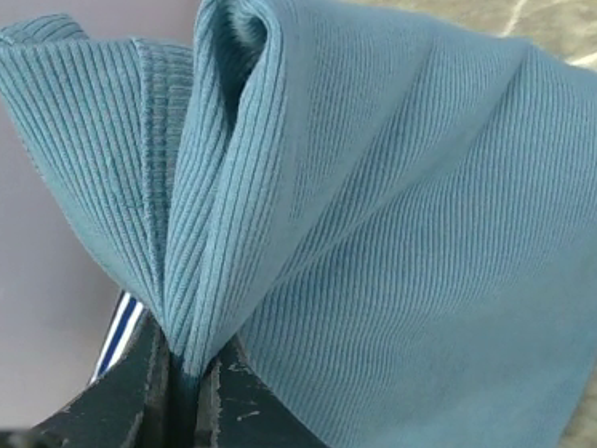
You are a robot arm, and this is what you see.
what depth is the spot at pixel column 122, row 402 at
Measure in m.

0.087 m

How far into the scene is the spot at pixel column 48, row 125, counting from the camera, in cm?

11.6 cm

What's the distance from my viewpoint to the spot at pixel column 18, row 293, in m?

0.300 m

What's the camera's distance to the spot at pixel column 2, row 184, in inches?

10.7 in

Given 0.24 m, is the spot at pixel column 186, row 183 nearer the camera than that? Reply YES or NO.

YES

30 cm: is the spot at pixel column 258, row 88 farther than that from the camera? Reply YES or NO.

NO

